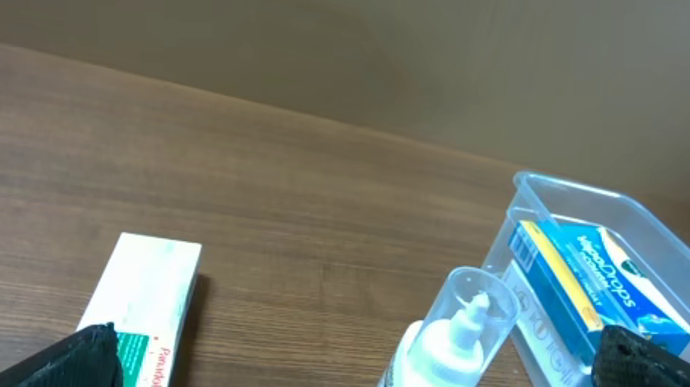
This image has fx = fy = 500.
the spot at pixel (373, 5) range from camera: 55 centimeters
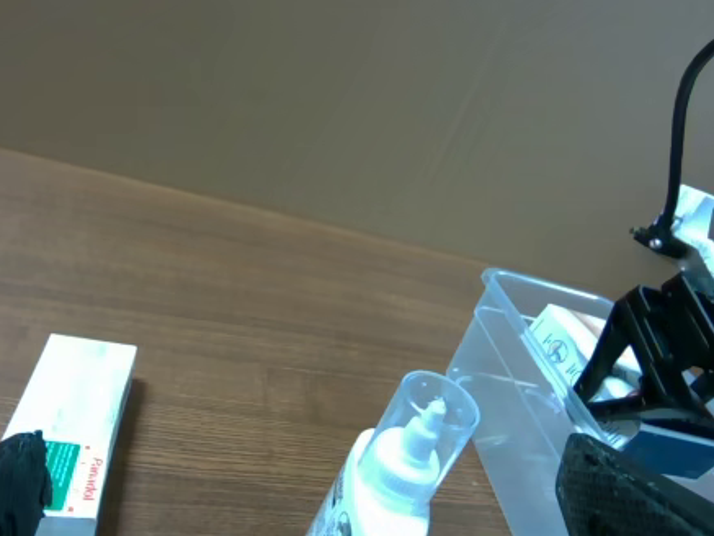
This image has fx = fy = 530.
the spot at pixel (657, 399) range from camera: 27 centimeters
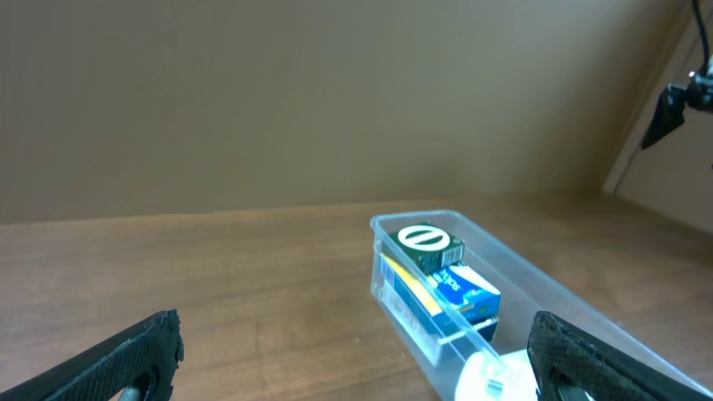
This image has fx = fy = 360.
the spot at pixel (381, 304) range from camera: 44 centimeters
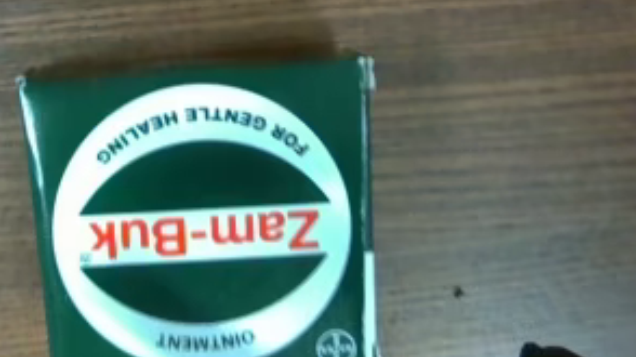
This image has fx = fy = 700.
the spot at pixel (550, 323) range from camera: 18 centimeters
